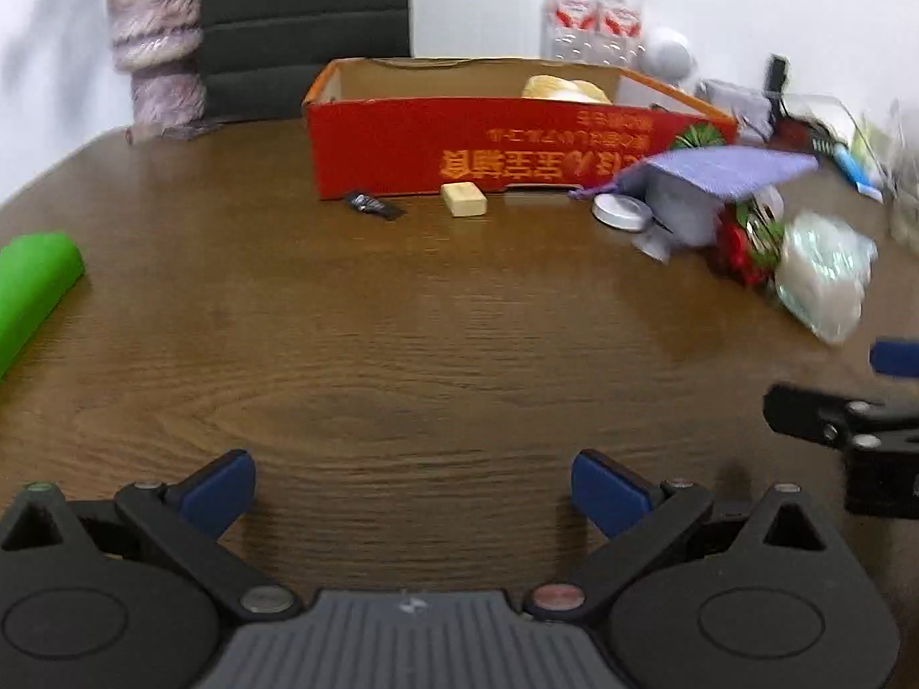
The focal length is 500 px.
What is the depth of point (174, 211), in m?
0.331
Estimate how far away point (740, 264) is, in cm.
23.5
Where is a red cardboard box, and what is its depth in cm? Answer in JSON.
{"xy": [484, 157], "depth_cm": 31.5}
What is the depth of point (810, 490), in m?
0.140
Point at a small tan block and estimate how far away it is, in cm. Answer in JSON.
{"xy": [464, 198], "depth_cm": 30.2}
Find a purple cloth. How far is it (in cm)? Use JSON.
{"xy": [724, 170], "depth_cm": 23.4}
